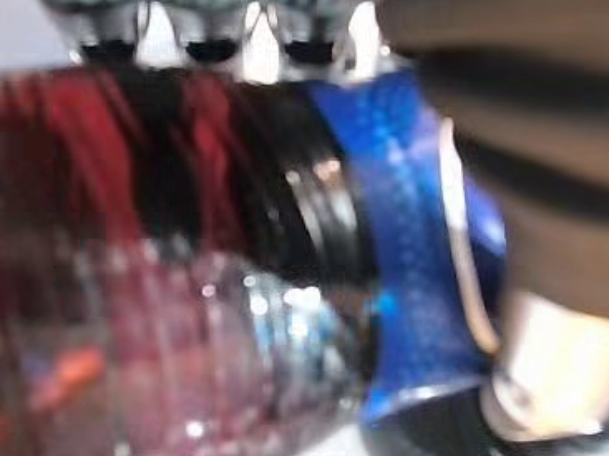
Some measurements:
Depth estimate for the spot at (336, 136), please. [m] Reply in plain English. The depth of the spot at (336, 136) is 0.088m.
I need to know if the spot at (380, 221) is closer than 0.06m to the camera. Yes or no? no
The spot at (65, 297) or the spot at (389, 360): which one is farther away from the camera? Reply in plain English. Ranking the spot at (65, 297) and the spot at (389, 360) by depth, the farther comes out as the spot at (389, 360).
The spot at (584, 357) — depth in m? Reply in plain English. The scene depth at the spot at (584, 357) is 0.082m.
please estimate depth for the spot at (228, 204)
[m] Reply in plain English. The distance between the lens and the spot at (228, 204) is 0.078m.
